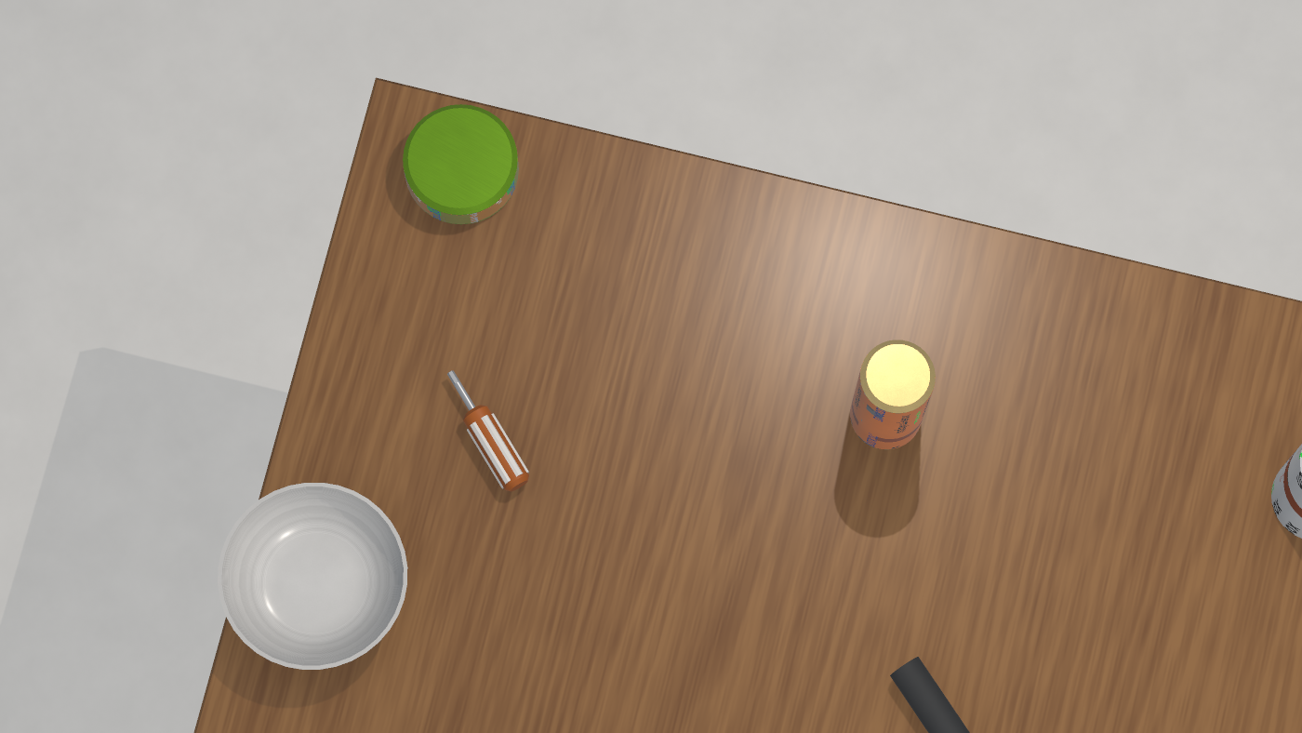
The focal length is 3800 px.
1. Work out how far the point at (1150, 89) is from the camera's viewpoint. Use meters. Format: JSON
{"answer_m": 3.53}
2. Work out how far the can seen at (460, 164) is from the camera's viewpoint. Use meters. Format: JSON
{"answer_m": 2.81}
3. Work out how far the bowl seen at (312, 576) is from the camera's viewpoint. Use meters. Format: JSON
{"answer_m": 2.77}
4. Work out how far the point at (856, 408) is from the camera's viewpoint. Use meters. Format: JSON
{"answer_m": 2.74}
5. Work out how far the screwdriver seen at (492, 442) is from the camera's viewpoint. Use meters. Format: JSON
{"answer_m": 2.78}
